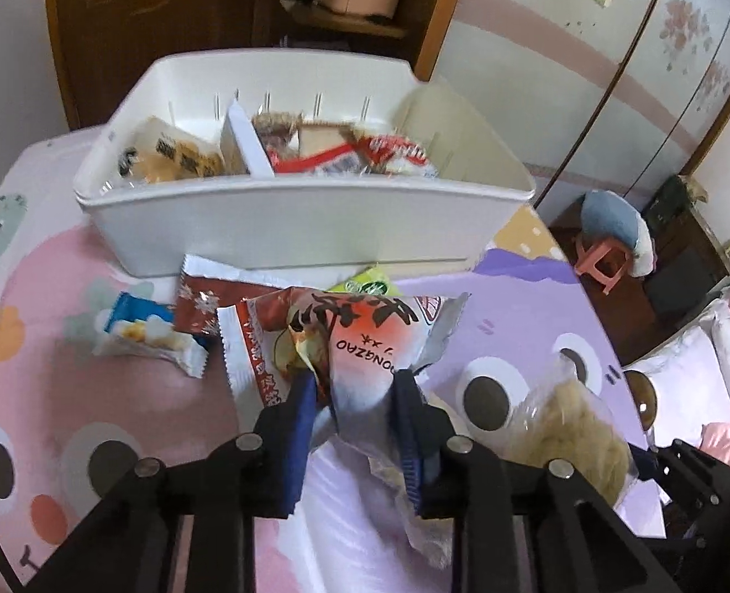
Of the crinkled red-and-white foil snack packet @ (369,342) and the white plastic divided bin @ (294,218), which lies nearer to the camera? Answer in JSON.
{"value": "crinkled red-and-white foil snack packet"}

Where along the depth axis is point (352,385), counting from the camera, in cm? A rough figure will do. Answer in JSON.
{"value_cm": 11}

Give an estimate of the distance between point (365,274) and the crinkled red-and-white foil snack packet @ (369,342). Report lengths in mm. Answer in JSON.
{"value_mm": 122}

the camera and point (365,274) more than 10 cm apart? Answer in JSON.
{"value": true}

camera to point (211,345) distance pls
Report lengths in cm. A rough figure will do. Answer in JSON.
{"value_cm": 20}

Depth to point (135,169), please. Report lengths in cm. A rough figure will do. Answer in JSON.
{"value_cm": 17}

